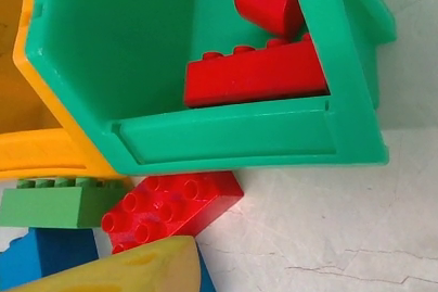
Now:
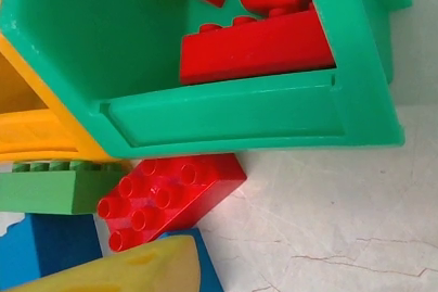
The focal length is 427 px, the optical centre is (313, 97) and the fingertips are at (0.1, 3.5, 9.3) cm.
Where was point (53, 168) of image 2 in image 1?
[59, 185]
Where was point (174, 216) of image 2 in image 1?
[176, 229]
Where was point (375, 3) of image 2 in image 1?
[363, 38]
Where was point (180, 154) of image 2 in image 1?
[183, 171]
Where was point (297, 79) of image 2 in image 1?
[294, 104]
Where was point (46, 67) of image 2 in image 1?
[65, 90]
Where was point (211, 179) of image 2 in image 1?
[212, 195]
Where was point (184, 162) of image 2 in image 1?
[187, 178]
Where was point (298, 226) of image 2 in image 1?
[292, 239]
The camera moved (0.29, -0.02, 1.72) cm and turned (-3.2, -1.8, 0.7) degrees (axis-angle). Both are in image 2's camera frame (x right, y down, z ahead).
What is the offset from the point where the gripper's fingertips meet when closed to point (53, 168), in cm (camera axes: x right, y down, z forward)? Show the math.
Same point in image 1: (59, 185)
Lens distortion: small
With the camera's turn undone = (59, 185) rotated by (3.2, 1.8, -0.7) degrees = (80, 162)
Parallax in x = 80 - 53 = 27 px
Pixels from centre = 80 - 313 = -233 px
Depth = (focal length · move right - pixels from centre · move ahead) / parallax = (427 · 0.29 - (-233) · 1.72) / 27 = (123.83 - (-400.76)) / 27 = 524.59 / 27 = 19.4 cm
Right of the camera = (x - centre x) · depth / focal length = (53 - 313) · 19.4 / 427 = -11.8 cm
Down from the camera = (y - centre y) · depth / focal length = (168 - 97) · 19.4 / 427 = 3.2 cm
From the fingertips = (right, down, depth) - fingertips = (-11.8, 3.2, 19.4) - (0.1, 3.5, 9.3) = (-11.9, -0.3, 10.1) cm
Is that point where the fingertips would close? no
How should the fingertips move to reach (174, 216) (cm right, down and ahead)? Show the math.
Same point in image 1: (176, 229)
Lens distortion: small
With the camera's turn undone = (176, 229) rotated by (3.2, 1.8, -0.7) degrees = (194, 204)
Parallax in x = 194 - 174 = 20 px
Pixels from centre = 194 - 313 = -119 px
Depth = (focal length · move right - pixels from centre · move ahead) / parallax = (427 · 0.29 - (-119) · 1.72) / 20 = (123.83 - (-204.68)) / 20 = 328.51 / 20 = 16.4 cm
Right of the camera = (x - centre x) · depth / focal length = (174 - 313) · 16.4 / 427 = -5.3 cm
Down from the camera = (y - centre y) · depth / focal length = (216 - 97) · 16.4 / 427 = 4.6 cm
From the fingertips = (right, down, depth) - fingertips = (-5.3, 4.6, 16.4) - (0.1, 3.5, 9.3) = (-5.4, 1.1, 7.1) cm
Is that point where the fingertips would close? no
